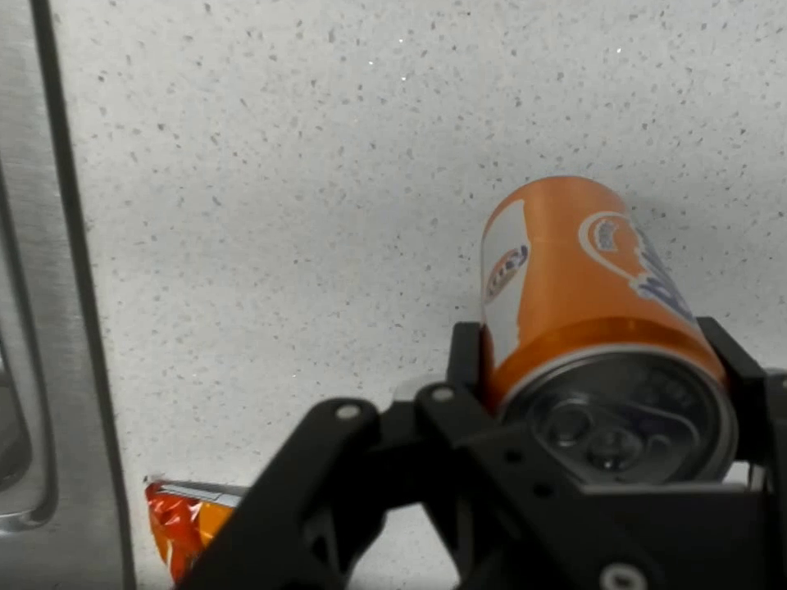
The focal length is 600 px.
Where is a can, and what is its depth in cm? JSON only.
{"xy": [601, 361], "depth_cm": 12.7}
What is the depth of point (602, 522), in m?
0.077
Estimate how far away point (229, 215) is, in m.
0.274
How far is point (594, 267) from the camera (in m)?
0.148
